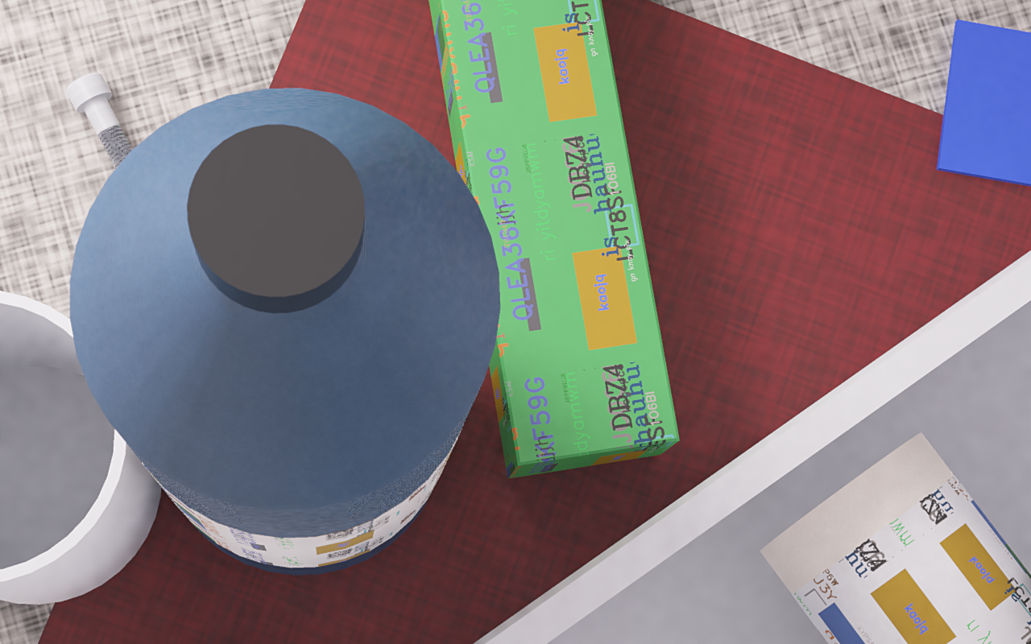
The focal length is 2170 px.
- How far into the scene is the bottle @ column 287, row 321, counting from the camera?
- 38.5 centimetres
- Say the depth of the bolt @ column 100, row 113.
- 67.4 centimetres
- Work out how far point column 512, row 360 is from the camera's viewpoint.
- 64.1 centimetres
